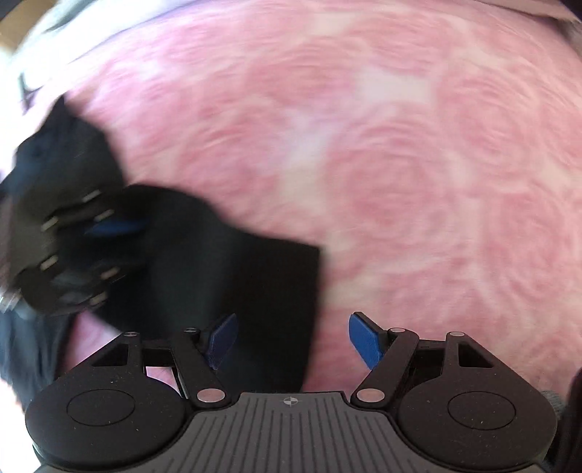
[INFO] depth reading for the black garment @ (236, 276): 221 mm.
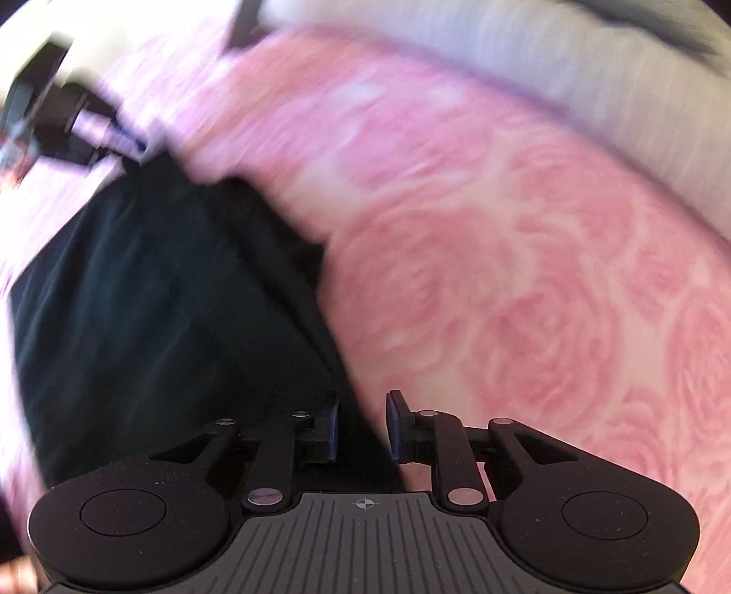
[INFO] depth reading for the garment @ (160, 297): 226 mm.
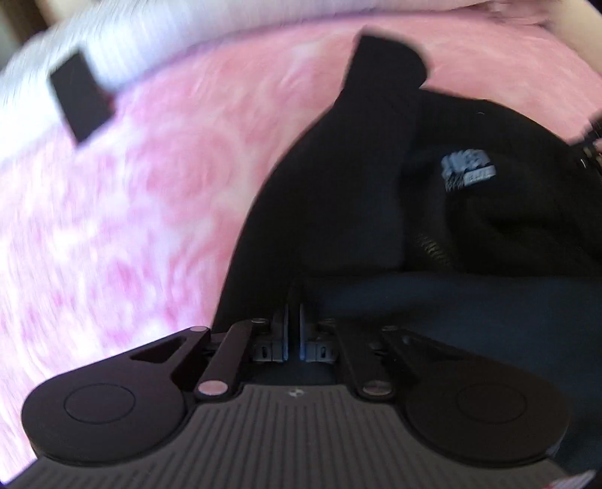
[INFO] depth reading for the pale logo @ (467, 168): 207 mm.
